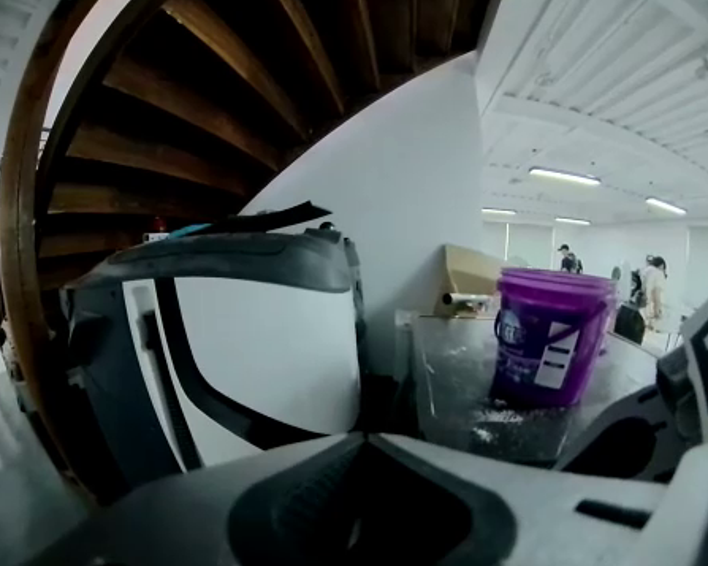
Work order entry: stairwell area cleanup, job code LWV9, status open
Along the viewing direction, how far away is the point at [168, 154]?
Roughly 905 millimetres.
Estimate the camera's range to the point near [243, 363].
Roughly 338 millimetres.
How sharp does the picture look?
The picture is somewhat soft, with the people in the background lacking fine detail.
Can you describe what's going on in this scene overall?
This is a wide, distorted view of a bright indoor space with white walls and a dark wooden staircase curving overhead. A large white and dark grey machine-like object stands below the stairs, and a purple bucket sits on a grey surface to the right. A few people are visible in the background under ceiling lights.
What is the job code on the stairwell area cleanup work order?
The job code is LWV9.
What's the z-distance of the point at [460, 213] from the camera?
Roughly 1469 millimetres.
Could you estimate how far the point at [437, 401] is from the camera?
Roughly 257 millimetres.
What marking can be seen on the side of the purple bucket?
A pale rectangular label
